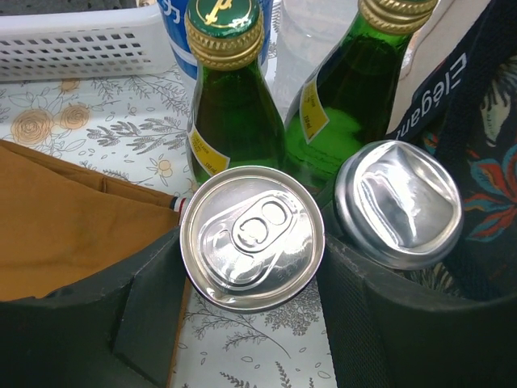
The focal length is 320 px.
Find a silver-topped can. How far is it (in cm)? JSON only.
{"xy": [252, 234], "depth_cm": 11.6}
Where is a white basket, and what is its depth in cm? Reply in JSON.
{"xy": [117, 42], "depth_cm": 24.6}
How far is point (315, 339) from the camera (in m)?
0.247
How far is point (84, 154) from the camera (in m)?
0.291
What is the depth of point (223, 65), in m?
0.114
